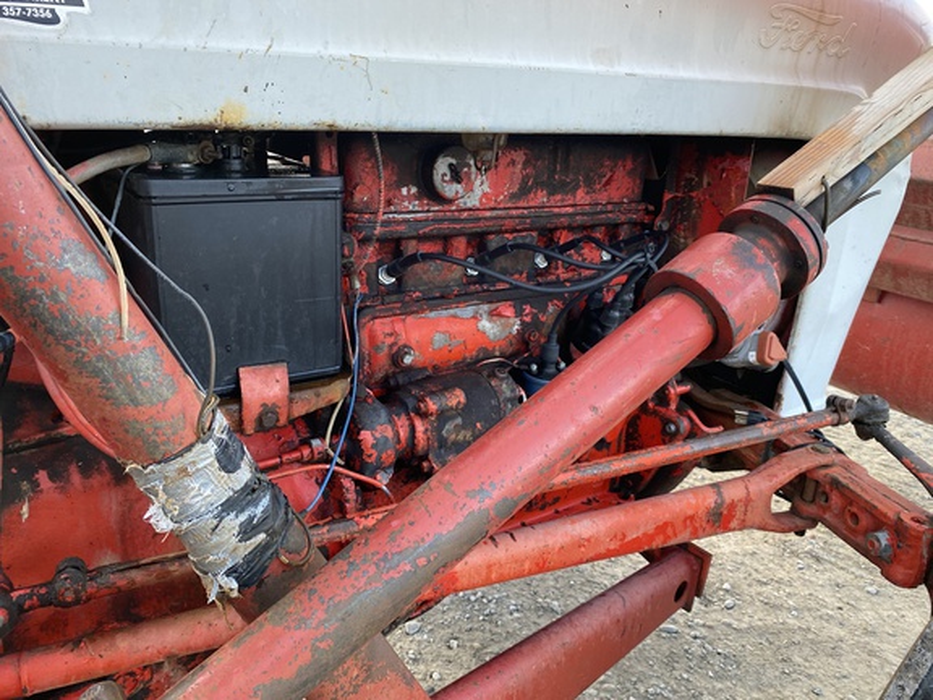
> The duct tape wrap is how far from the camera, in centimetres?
86.2
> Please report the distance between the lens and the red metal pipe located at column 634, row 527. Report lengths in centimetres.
123.9
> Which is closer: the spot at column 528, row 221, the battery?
battery
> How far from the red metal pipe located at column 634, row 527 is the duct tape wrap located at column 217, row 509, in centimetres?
54.6
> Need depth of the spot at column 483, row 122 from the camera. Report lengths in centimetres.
109.3
